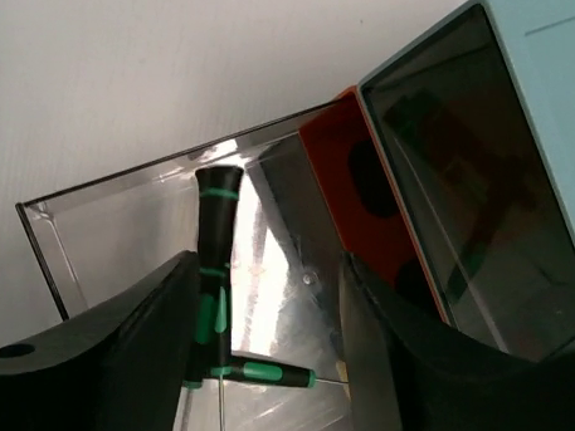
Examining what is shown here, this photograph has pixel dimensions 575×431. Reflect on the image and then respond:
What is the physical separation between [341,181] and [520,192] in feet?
0.440

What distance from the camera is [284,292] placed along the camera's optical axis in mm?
353

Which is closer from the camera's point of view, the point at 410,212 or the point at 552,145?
the point at 552,145

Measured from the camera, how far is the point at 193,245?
1.097 ft

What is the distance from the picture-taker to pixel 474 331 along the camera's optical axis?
199mm

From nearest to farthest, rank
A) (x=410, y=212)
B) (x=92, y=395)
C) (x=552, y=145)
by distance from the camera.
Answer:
1. (x=92, y=395)
2. (x=552, y=145)
3. (x=410, y=212)

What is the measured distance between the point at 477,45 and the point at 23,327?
28.9cm

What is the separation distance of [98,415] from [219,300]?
6.16 inches

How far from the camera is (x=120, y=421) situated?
0.272 feet

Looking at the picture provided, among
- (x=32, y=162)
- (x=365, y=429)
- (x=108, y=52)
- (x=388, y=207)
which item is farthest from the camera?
(x=108, y=52)

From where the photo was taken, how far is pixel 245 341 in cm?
34.0

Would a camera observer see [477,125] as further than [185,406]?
No

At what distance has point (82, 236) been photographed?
1.021 feet

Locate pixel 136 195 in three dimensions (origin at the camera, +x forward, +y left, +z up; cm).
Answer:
(32.5, 9.9, 1.3)

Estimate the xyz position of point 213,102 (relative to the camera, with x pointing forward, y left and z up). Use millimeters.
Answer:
(348, 52, 80)

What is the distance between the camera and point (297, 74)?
37.1 centimetres

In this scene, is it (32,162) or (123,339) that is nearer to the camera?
(123,339)

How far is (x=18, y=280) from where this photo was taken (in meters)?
0.297

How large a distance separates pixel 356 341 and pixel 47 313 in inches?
9.79

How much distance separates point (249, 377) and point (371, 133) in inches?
5.06

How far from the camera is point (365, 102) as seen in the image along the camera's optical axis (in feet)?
0.669

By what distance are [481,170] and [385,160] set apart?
51 mm

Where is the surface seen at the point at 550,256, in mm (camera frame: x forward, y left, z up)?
(148, -80, -13)
